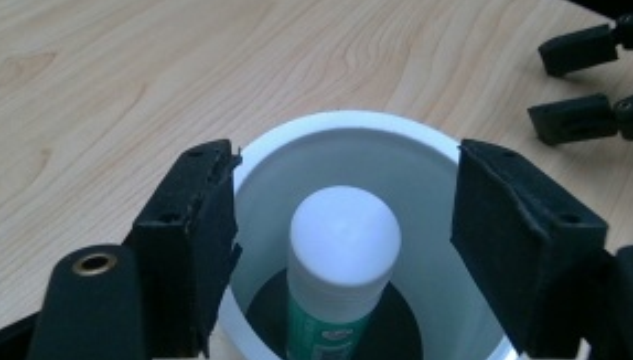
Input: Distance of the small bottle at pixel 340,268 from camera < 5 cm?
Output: No
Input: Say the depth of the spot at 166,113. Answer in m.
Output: 0.26 m
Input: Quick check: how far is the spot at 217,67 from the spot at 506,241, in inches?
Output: 9 in
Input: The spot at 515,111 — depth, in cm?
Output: 29 cm
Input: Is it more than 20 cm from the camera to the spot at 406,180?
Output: No
